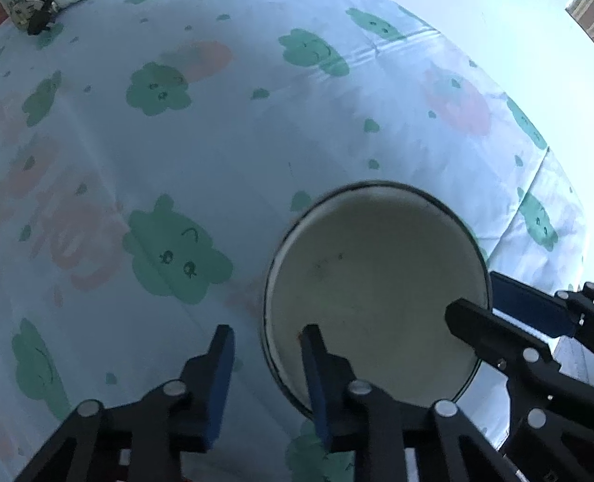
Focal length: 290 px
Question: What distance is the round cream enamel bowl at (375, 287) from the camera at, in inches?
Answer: 6.1 inches

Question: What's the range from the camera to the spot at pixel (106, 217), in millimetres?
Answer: 145 millimetres

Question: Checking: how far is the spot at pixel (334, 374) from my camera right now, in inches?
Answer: 3.3 inches

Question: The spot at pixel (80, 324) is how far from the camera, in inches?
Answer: 5.0 inches

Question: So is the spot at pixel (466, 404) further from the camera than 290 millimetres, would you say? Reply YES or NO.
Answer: NO

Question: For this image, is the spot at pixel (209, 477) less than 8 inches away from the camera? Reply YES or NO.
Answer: YES

